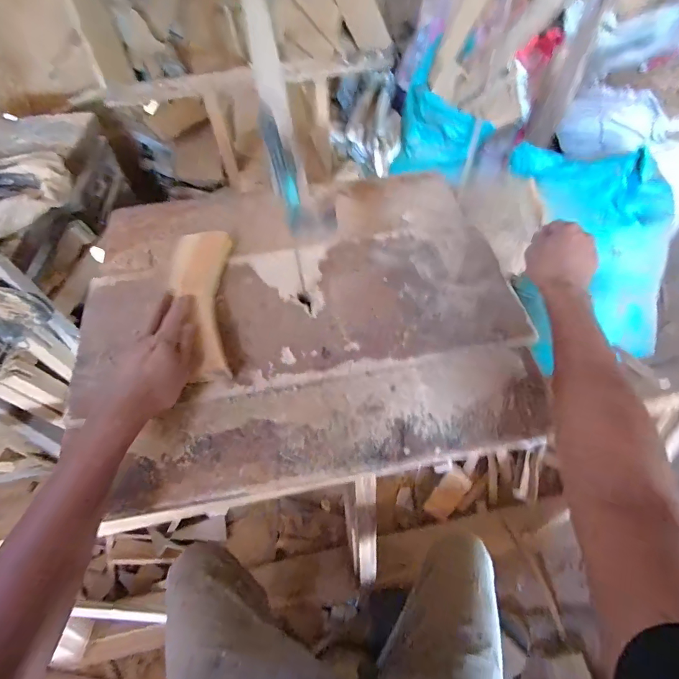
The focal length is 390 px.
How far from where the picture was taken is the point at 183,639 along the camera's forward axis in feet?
1.91

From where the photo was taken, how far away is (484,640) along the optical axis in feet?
1.87

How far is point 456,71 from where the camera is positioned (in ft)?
4.54

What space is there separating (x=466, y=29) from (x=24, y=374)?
1.75 m

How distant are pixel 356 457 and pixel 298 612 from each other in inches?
32.09

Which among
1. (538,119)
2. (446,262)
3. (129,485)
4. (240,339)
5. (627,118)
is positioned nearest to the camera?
(129,485)

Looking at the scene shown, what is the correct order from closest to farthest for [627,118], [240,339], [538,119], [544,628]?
1. [240,339]
2. [544,628]
3. [627,118]
4. [538,119]

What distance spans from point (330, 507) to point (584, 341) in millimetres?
926

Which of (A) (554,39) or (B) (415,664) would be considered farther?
(A) (554,39)

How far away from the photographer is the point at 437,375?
506 mm

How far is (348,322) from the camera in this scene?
0.54 metres

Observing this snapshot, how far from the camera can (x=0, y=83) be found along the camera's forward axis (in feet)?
4.37

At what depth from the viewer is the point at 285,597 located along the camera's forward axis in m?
1.03

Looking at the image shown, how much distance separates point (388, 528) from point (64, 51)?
6.659 ft

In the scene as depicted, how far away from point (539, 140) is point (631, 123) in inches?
11.97

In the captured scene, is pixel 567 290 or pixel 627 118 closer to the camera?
pixel 567 290

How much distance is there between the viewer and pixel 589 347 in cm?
42.1

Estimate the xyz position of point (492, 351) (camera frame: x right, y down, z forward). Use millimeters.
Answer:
(205, 15, 516)

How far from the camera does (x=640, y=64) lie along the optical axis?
125.6 centimetres

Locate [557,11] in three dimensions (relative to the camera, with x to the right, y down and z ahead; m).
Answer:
(0.701, -1.054, 1.241)

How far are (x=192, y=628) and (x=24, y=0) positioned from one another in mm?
1916

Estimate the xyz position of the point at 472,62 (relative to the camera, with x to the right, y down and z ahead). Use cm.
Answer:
(46.1, -96.1, 133.9)
